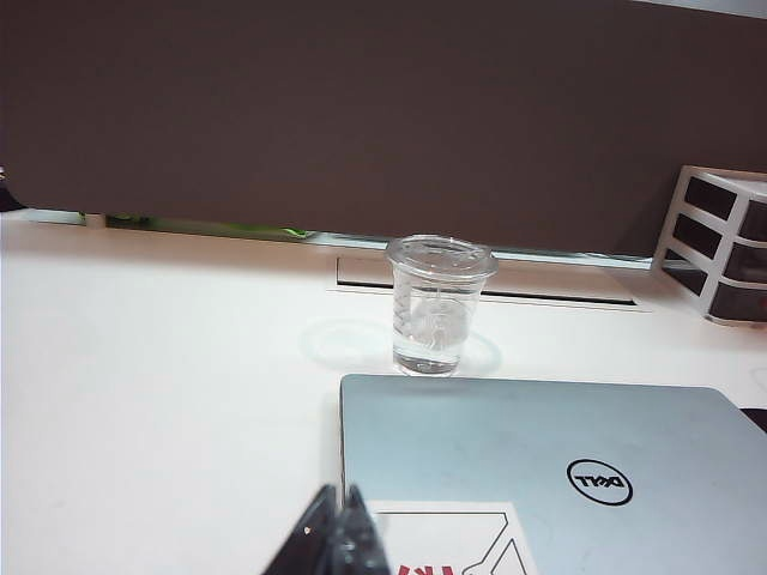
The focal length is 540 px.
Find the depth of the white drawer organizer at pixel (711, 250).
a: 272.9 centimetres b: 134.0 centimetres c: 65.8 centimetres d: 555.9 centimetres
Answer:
c
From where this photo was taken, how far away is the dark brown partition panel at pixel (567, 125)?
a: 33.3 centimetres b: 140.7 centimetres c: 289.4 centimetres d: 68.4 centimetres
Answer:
d
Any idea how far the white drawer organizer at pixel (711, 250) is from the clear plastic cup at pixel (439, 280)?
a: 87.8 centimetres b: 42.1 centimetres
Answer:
b
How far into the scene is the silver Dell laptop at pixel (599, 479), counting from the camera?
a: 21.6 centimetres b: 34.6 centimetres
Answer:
b
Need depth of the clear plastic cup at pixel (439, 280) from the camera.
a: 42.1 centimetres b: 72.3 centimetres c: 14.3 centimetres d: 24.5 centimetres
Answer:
a
